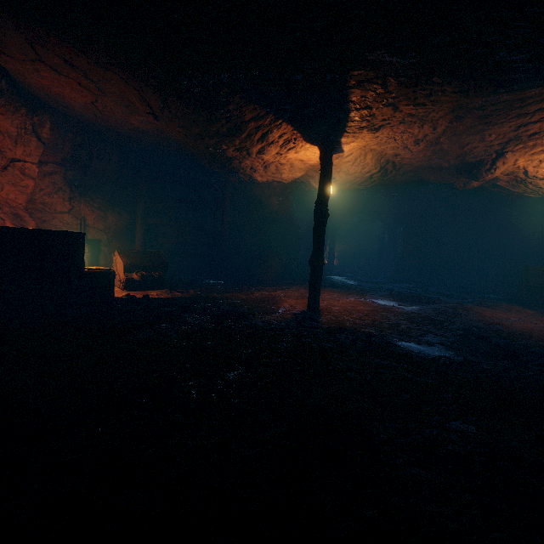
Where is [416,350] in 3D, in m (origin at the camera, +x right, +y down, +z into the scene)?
(2.61, 1.42, 4.93)

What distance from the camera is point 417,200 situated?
16.1 m

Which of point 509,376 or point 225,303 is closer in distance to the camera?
point 509,376

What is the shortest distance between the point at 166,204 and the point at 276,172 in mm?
4972

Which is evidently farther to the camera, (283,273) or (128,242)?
(283,273)

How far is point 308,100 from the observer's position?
19.9 feet

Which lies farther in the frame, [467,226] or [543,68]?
[467,226]

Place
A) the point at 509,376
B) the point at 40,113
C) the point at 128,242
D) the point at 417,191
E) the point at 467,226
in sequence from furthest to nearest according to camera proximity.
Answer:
the point at 467,226
the point at 417,191
the point at 128,242
the point at 40,113
the point at 509,376

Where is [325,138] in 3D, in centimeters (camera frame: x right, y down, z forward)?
(146, -369, 750)

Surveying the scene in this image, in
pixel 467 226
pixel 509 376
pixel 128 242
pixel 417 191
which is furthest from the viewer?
pixel 467 226

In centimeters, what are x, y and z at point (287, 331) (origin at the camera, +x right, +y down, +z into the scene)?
(30, 114, 517)

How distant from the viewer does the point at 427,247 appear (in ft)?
54.2

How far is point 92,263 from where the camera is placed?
10.8 meters

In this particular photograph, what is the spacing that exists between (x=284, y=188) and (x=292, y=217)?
247 centimetres

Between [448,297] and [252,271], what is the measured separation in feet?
29.9

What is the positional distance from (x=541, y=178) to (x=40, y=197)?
56.2 feet

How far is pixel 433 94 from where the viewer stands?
17.3 ft

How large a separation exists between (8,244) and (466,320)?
37.5ft

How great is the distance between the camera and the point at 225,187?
39.4 ft

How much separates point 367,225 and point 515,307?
665 inches

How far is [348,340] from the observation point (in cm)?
503

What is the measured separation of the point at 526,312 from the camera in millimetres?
9930

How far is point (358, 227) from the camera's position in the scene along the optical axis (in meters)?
26.2
